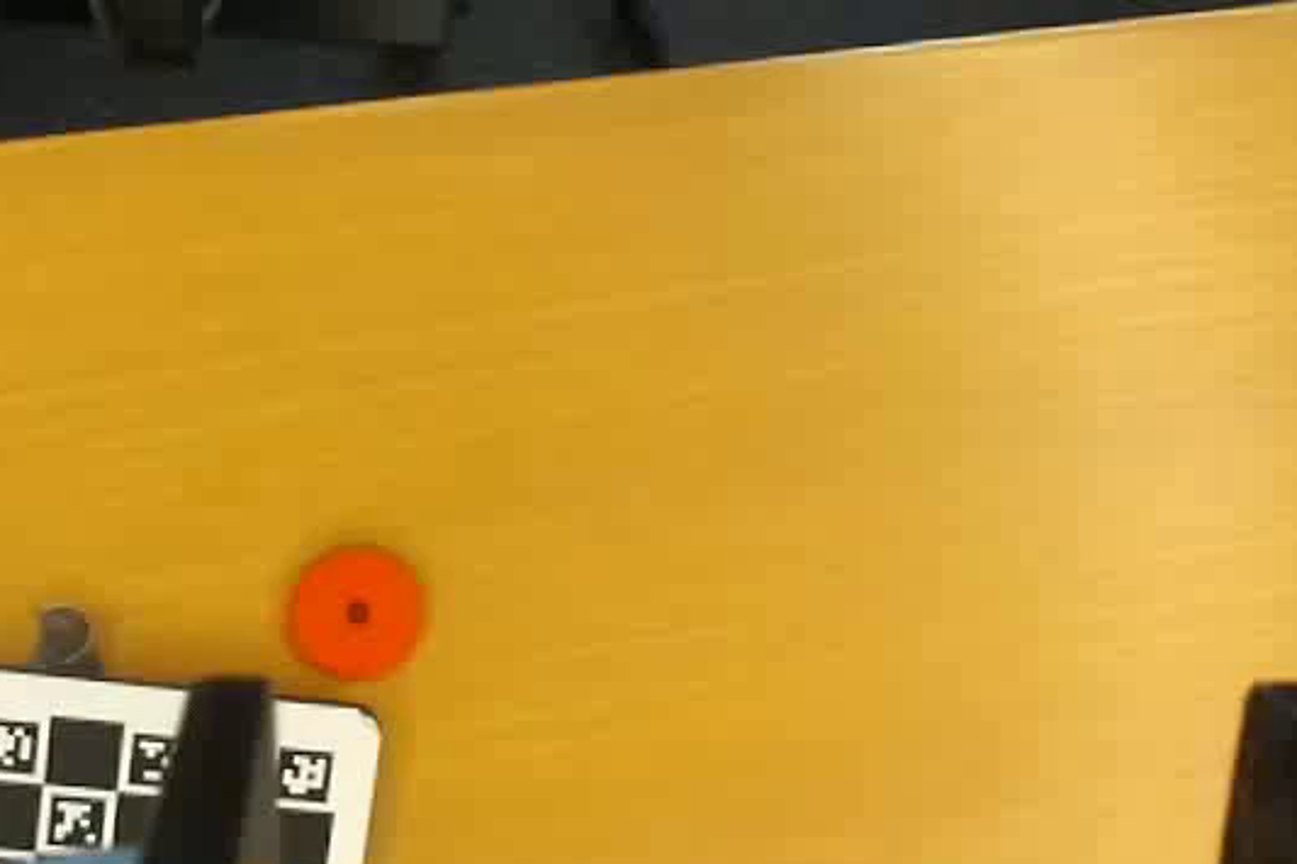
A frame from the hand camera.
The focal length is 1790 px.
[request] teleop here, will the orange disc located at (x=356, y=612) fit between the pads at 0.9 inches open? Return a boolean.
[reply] False
